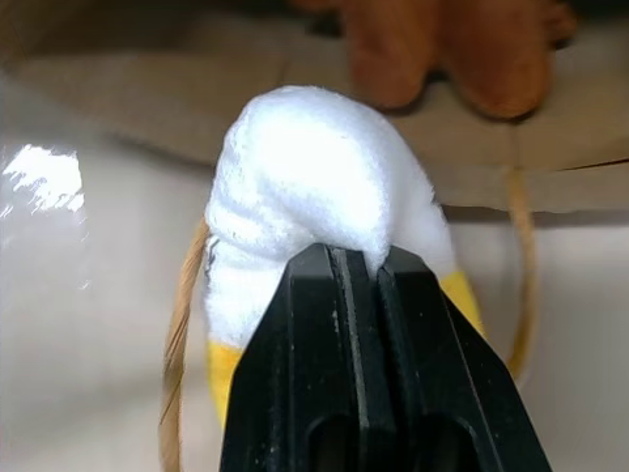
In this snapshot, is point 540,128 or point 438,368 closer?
point 438,368

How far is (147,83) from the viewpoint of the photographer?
0.548 feet

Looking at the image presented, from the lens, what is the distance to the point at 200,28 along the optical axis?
184 mm

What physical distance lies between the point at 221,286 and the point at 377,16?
0.099m

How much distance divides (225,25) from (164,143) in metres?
0.058

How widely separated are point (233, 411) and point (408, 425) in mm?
21

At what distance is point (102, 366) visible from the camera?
0.147m

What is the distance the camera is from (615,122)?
0.156m

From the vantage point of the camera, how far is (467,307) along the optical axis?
0.105 meters

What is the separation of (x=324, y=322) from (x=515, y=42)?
0.378 ft

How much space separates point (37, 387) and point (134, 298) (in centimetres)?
3.6

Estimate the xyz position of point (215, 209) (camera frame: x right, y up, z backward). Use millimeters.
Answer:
(-20, 5, -105)

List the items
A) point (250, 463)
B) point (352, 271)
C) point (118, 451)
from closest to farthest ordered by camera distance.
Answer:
1. point (250, 463)
2. point (352, 271)
3. point (118, 451)

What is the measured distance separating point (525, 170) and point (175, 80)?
0.378 feet

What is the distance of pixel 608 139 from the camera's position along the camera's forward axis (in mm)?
154

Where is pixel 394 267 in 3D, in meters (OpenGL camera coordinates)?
(0.013, -0.005, -0.083)

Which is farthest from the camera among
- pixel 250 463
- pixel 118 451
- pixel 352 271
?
pixel 118 451

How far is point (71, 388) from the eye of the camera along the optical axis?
0.476ft

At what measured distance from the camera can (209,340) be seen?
0.353ft

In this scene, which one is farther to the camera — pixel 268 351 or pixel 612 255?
pixel 612 255

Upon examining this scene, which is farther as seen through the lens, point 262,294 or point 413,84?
point 413,84

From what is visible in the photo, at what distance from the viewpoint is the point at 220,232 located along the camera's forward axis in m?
0.103

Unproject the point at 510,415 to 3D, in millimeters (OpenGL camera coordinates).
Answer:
(23, -21, -63)
